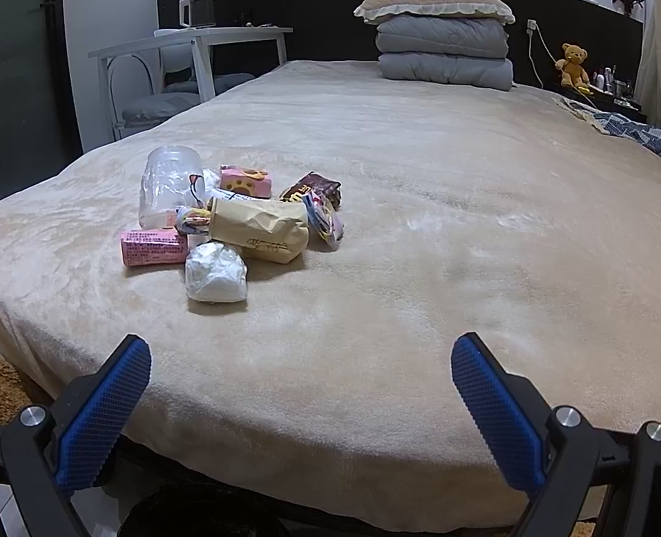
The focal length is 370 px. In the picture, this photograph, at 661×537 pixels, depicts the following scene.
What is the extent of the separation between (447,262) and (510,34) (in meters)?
1.941

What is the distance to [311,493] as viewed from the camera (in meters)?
0.266

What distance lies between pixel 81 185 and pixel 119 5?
1867mm

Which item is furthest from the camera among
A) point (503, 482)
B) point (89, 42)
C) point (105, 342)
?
point (89, 42)

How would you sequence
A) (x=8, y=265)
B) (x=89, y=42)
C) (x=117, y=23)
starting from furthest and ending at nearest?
(x=117, y=23) > (x=89, y=42) > (x=8, y=265)

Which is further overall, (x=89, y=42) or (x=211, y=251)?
(x=89, y=42)

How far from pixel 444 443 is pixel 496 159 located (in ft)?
1.515

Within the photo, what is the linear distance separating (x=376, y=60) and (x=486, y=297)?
190.5 cm

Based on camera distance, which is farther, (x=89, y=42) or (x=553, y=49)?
(x=553, y=49)

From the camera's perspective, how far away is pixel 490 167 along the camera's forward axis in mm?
501

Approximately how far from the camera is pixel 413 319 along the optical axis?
0.913 feet

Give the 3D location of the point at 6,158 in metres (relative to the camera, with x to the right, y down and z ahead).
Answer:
(-1.407, -0.452, 1.109)

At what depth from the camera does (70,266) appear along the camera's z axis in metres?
0.310

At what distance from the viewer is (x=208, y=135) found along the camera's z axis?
2.024ft

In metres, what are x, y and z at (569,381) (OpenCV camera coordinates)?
(0.176, 0.086, 0.223)

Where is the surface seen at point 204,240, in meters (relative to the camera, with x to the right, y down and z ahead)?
(-0.103, -0.022, 0.292)

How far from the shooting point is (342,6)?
1.655 meters

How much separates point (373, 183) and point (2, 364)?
0.496m

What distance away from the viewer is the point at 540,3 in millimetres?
1391

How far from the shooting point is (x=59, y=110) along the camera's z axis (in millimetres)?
1333

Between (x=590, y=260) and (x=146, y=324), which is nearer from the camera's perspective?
(x=146, y=324)

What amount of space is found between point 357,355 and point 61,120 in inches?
74.82

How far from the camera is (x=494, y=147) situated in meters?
0.576
